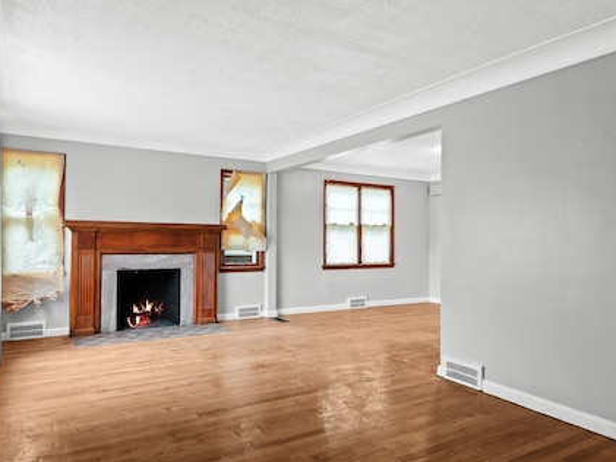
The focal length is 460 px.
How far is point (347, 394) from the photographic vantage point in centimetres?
371

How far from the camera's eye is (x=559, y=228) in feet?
11.3

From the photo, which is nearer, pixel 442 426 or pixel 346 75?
pixel 442 426

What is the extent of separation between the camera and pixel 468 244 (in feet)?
13.4

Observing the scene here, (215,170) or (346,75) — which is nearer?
(346,75)

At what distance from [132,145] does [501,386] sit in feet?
16.6

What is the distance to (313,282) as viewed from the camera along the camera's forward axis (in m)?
7.69

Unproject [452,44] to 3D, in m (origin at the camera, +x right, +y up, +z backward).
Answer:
(1.00, 1.30, -3.30)

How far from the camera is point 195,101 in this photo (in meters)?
4.47

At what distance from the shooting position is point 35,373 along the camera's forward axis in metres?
3.94

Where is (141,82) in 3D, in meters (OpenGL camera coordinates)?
(-1.47, 1.30, -3.91)

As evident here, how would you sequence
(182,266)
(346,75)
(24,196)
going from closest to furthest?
(346,75) → (24,196) → (182,266)

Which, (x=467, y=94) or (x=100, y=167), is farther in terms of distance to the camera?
(x=100, y=167)

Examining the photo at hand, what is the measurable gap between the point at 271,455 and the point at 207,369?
180 centimetres

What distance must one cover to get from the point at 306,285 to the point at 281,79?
4.30 meters

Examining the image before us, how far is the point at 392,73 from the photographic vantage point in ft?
12.5

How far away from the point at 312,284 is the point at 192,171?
2.73m

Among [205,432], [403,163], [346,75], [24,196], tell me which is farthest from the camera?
[403,163]

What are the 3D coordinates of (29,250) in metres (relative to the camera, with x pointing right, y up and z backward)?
(-3.27, -0.23, -5.13)

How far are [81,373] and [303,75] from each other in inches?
129

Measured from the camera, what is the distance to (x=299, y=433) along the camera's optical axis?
2.93 metres

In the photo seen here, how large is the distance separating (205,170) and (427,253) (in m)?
4.81

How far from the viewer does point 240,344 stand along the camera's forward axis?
5.27m
